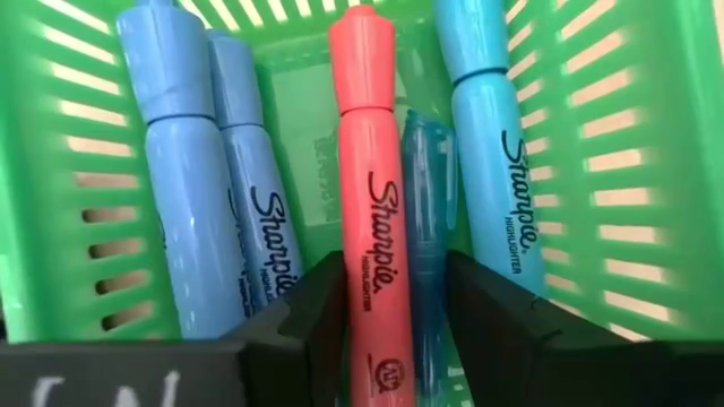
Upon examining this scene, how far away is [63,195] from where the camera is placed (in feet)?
0.314

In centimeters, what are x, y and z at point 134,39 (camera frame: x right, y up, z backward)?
(-6.2, 4.5, -9.6)

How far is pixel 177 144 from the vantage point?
9.9cm

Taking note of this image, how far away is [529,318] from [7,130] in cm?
12.1

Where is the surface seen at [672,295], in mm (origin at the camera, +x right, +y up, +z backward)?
(64, -18, -75)

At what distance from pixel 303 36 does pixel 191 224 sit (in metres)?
0.076

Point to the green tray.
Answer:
(588,170)

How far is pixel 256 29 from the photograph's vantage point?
0.124 meters

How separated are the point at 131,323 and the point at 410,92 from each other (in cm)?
11.6

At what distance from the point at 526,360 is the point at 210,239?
82 mm

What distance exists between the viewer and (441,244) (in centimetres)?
10.9

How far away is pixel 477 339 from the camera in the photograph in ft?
0.264

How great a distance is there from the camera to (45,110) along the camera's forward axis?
0.309ft

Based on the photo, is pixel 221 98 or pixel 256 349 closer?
pixel 256 349

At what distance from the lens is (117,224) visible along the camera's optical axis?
4.25 inches

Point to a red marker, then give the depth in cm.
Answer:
(370, 193), 9.6 cm

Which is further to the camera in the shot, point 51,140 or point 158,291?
point 158,291

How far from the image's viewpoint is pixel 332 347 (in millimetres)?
77

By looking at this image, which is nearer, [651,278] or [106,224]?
[651,278]
